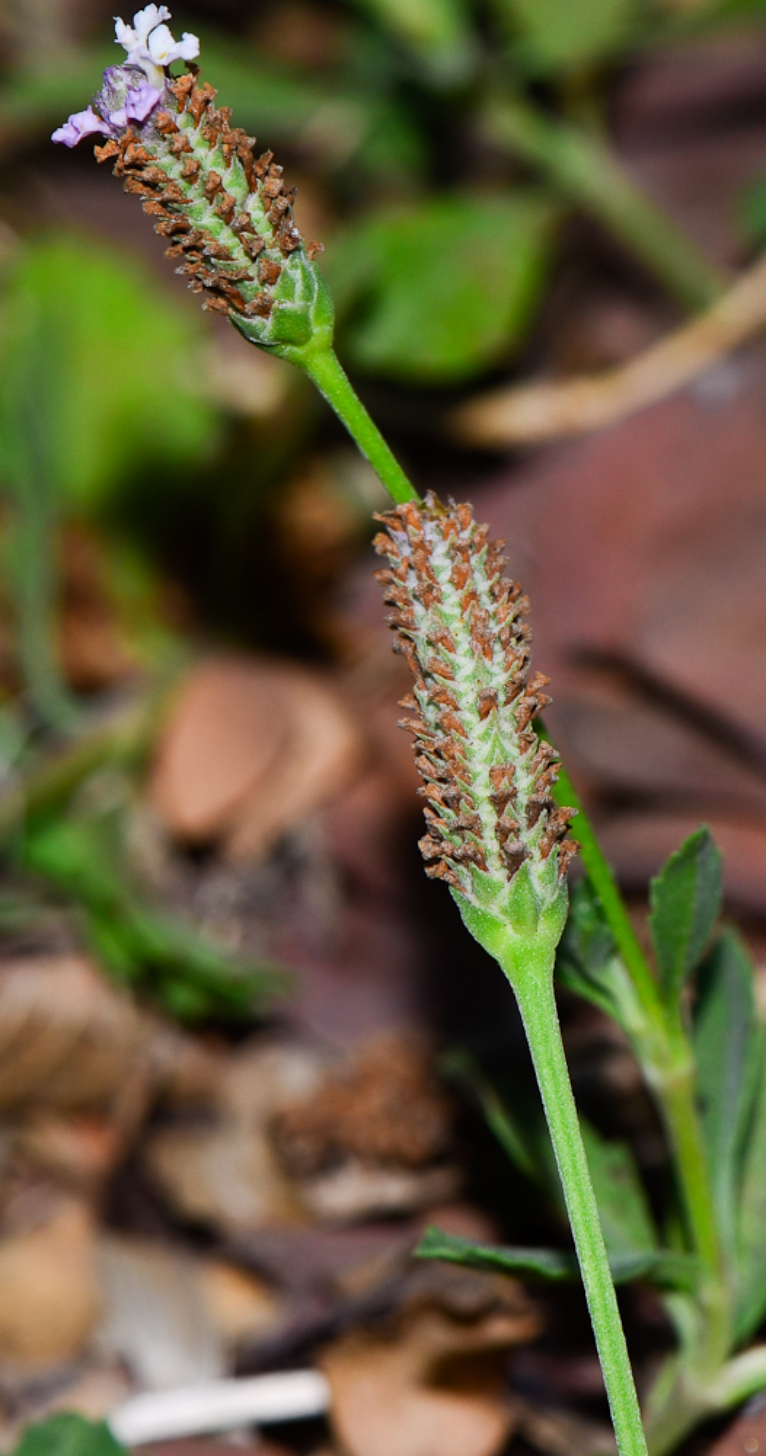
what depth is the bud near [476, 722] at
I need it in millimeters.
76 mm
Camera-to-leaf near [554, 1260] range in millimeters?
85 mm
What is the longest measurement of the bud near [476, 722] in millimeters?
16 mm
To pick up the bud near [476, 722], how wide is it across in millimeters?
5 mm
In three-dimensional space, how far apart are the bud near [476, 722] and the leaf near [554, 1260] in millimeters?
23 mm
